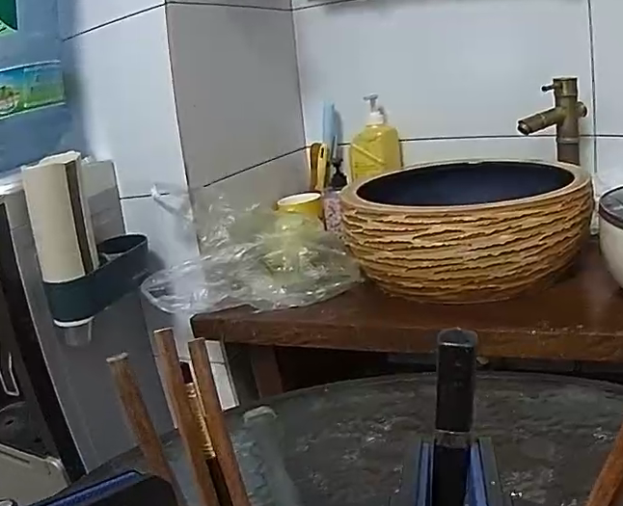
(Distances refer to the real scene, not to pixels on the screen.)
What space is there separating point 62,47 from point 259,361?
0.65 m

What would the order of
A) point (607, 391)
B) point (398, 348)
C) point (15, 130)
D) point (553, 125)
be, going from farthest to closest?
point (553, 125)
point (15, 130)
point (398, 348)
point (607, 391)

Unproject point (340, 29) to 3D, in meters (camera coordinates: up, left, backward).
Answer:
(0.457, -0.044, -1.156)

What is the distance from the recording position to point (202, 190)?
95.8cm

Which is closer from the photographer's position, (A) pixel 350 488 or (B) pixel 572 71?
(A) pixel 350 488

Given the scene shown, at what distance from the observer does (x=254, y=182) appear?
3.578ft

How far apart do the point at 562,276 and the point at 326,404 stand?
1.407 feet

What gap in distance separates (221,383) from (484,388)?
56.6cm

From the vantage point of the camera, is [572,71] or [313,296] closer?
[313,296]

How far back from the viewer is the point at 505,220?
711 mm

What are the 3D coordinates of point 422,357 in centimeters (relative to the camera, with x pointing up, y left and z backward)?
(-14.5, -15.4, -80.8)

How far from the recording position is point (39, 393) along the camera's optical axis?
0.84 metres

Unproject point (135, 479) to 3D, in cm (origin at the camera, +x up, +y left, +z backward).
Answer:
(-6.4, 5.4, -16.0)

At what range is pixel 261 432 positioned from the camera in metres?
0.58

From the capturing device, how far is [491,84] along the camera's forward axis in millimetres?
1059

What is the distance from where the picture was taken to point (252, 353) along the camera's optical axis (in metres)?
0.92

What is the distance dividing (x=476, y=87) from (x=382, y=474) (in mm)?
818

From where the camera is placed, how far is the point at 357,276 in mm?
902

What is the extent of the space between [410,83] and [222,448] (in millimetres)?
1011

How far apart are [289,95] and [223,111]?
9.26 inches

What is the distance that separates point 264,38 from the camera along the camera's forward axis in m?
1.10

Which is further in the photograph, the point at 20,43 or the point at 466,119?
the point at 466,119

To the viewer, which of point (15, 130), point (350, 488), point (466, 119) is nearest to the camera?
point (350, 488)
